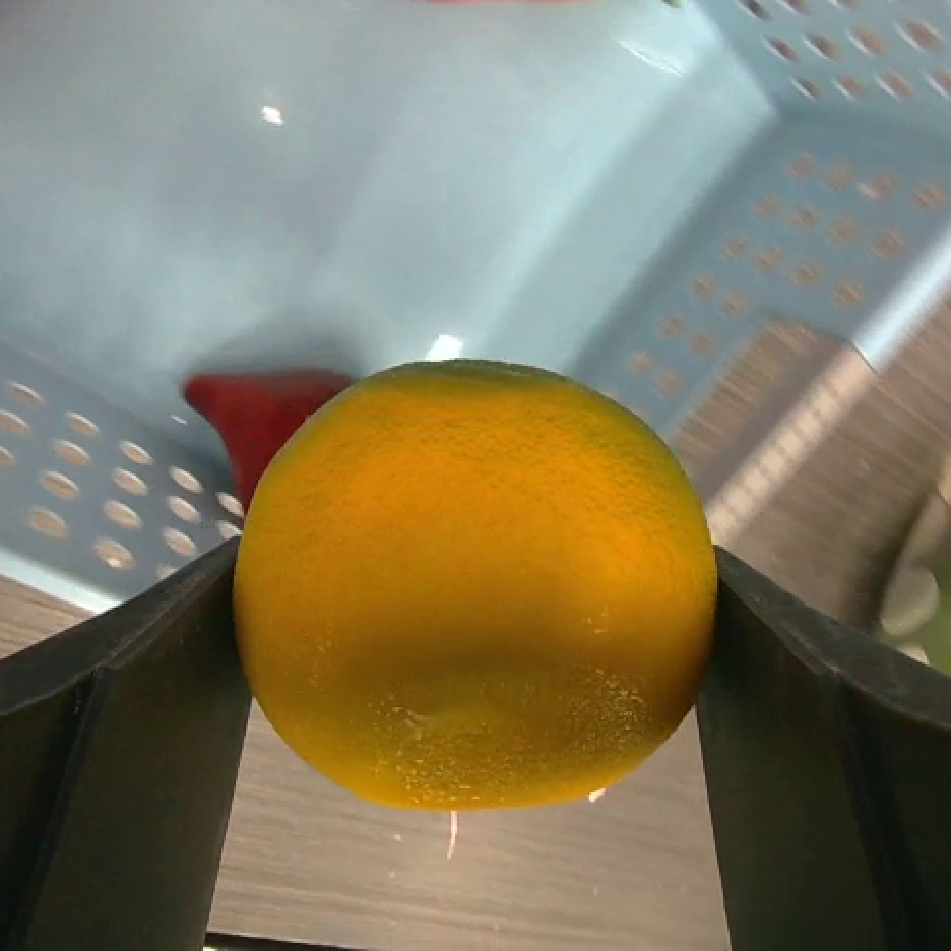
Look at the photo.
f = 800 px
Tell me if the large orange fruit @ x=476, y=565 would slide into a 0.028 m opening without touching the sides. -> No
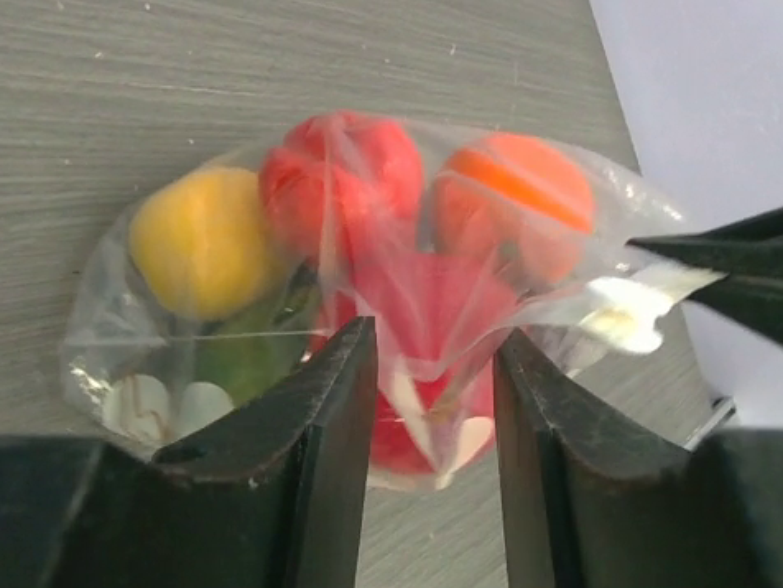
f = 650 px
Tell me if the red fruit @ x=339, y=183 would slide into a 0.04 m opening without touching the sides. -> No
